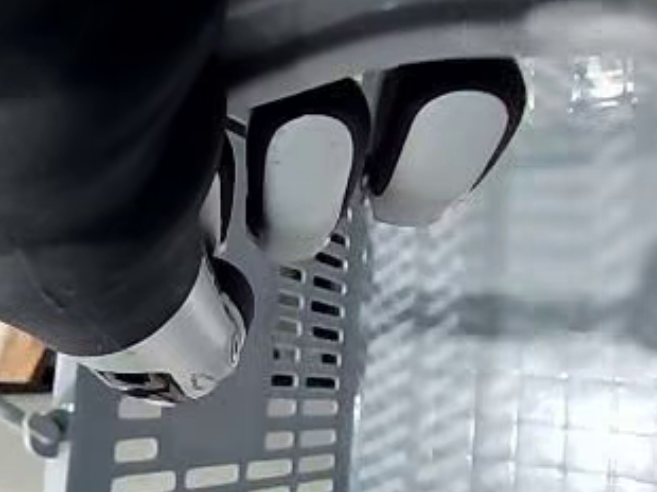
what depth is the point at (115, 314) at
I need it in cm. 7.9 cm.
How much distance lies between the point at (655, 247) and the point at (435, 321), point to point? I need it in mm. 91 mm.
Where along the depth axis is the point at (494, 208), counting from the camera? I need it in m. 0.325 m.
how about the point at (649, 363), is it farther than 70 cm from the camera Nope.
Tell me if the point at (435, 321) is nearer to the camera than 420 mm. Yep.
